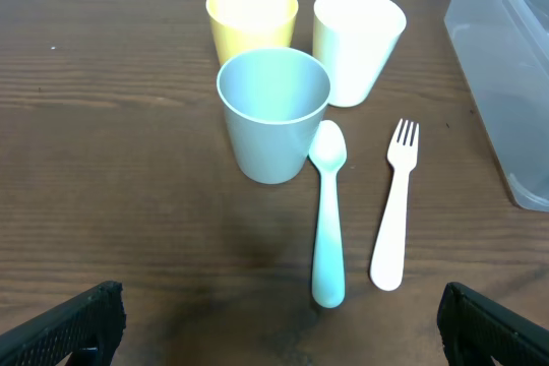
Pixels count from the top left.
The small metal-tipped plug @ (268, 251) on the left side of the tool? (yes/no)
I can't spot any small metal-tipped plug.
How much left-right adjustment before the fingers are lined up with the white cup @ (357, 46), in cm?
right 6.4 centimetres
Please find the distance between the white fork and the gripper's fingertips. (Unit: cm)
18.8 centimetres
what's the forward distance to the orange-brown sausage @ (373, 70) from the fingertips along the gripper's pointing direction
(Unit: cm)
This photo doesn't show any orange-brown sausage.
Where in the image can you see a pale blue cup?
(273, 112)
L/R offset to the pale blue spoon @ (327, 224) from the tips, in cm?
right 3.9 centimetres
